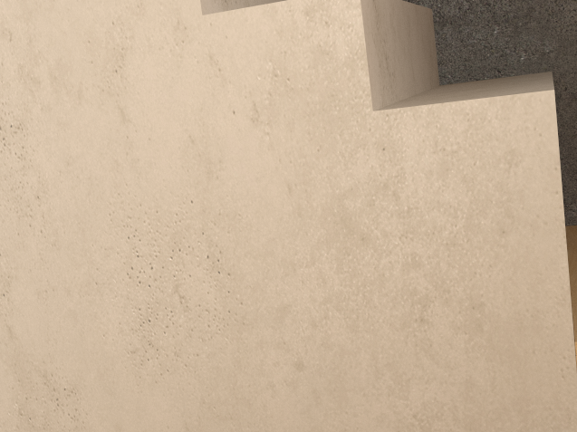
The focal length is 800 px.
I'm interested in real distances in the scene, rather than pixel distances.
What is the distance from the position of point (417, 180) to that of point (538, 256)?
0.20 metres

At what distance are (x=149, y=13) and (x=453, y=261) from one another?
613mm

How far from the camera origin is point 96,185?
1.36 metres

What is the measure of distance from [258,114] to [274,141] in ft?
0.16

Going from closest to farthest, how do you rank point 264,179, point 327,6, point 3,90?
point 327,6 < point 264,179 < point 3,90

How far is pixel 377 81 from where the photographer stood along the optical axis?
1.25 metres

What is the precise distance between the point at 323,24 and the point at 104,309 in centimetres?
62

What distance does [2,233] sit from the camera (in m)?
1.44

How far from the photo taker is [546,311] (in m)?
1.18

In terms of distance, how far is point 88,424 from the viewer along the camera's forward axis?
4.82 feet

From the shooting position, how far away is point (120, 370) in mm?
1424

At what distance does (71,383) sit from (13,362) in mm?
128

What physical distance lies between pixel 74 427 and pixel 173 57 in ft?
2.34

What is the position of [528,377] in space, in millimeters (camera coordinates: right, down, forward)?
(350, 236, 1210)

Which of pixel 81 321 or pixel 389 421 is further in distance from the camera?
pixel 81 321

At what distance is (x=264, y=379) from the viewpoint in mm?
1341

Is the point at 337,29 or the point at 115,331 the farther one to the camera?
the point at 115,331

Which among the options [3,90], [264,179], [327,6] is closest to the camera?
[327,6]

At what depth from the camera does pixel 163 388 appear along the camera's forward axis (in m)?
1.40

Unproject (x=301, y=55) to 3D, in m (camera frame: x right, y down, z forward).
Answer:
(0.02, -0.24, 1.21)

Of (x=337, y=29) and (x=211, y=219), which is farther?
(x=211, y=219)

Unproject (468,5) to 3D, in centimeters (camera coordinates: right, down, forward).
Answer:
(42, -49, 189)

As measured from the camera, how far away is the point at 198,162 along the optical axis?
1299 millimetres
